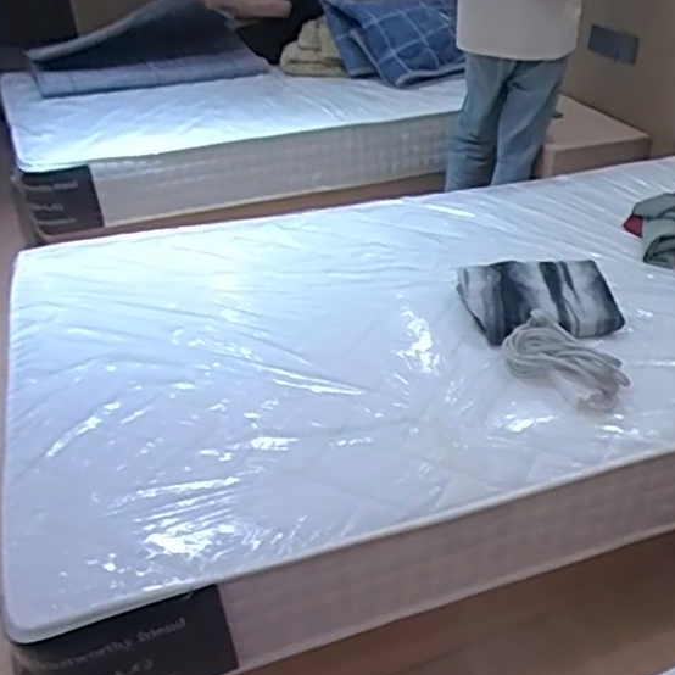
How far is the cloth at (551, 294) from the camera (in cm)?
159.9
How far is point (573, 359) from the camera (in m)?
1.34
